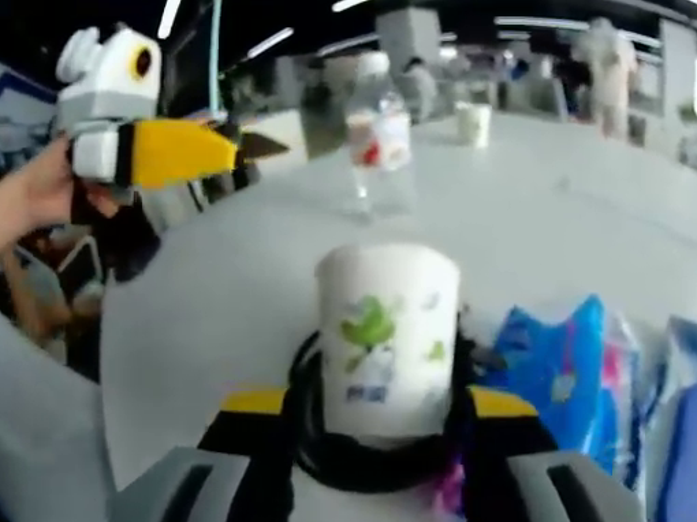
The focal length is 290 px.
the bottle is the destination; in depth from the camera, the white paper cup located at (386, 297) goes farther
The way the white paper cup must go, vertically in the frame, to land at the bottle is up.
